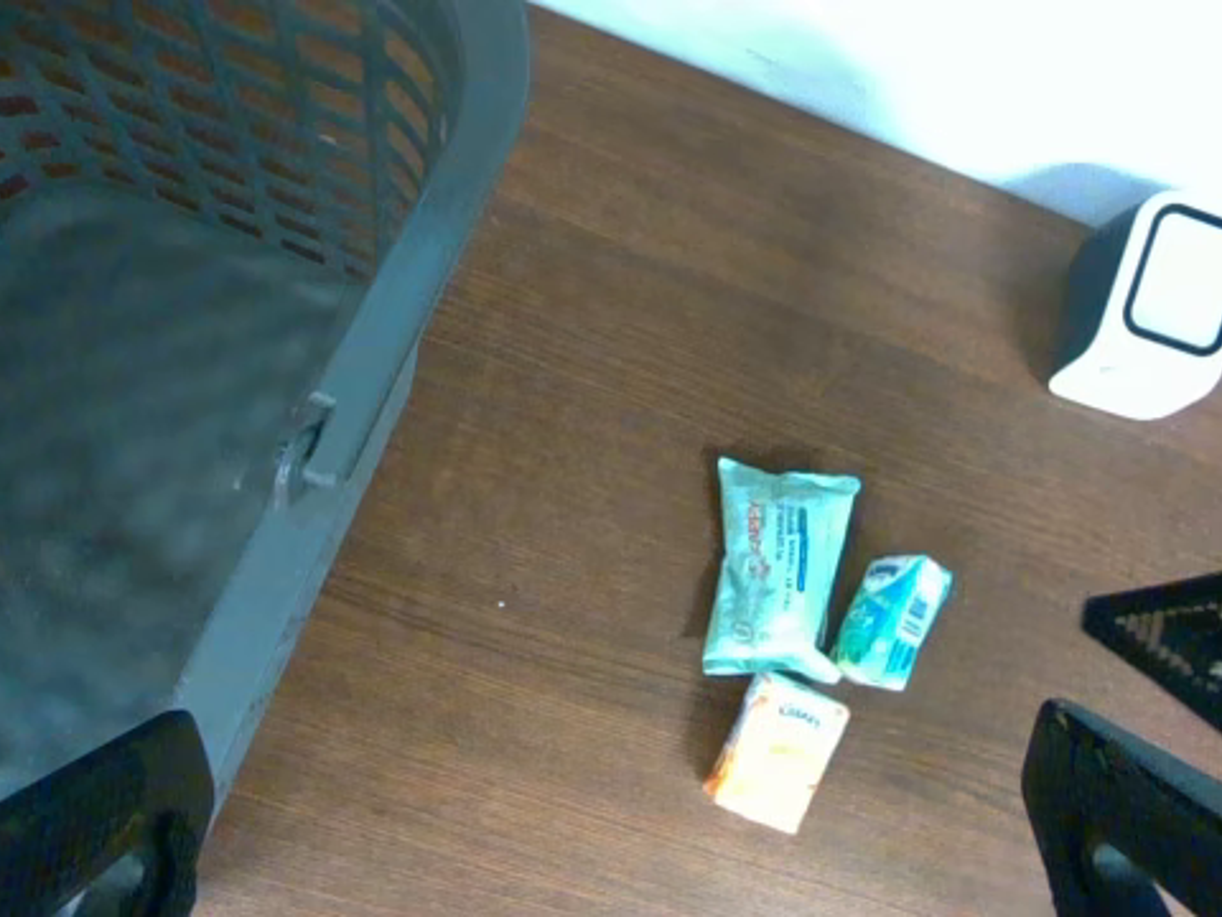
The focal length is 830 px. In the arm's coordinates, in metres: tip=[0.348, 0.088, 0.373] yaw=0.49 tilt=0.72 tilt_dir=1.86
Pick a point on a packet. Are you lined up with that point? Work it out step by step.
Packet: at (787, 510)
Spot straight below the gripper: (498, 687)
Error right in the image: about 0.164 m
Error up in the image: about 0.103 m
Image right, in the arm's axes = (cos(yaw), sin(yaw)) = (cos(0.49), sin(0.49)) = (0.882, 0.471)
Image up, in the arm's axes = (-sin(yaw), cos(yaw)) = (-0.471, 0.882)
Move = error right * image right + error up * image up = 0.164 * (0.882, 0.471) + 0.103 * (-0.471, 0.882) = (0.096, 0.168) m
New position = tip + move = (0.348, 0.088) + (0.096, 0.168) = (0.444, 0.256) m
Distance to move = sqrt(0.096^2 + 0.168^2) = 0.193 m
Lined up (within 0.02 m)? 0.193 >= 0.02, so no
